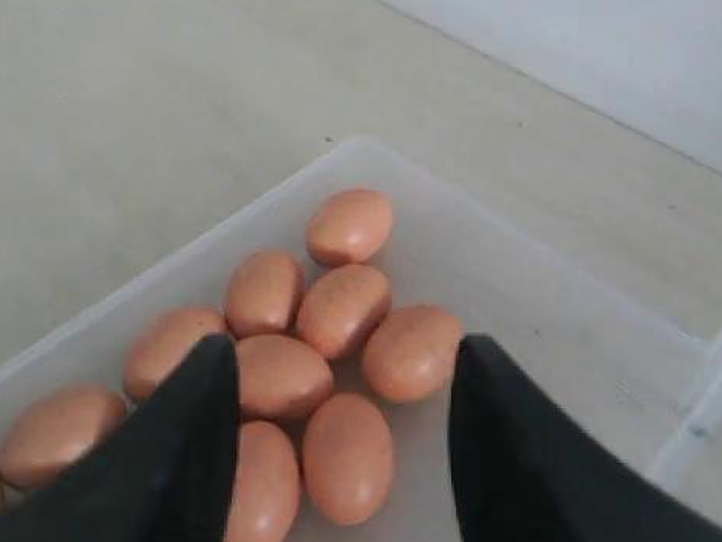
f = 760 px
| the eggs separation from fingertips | 275 millimetres |
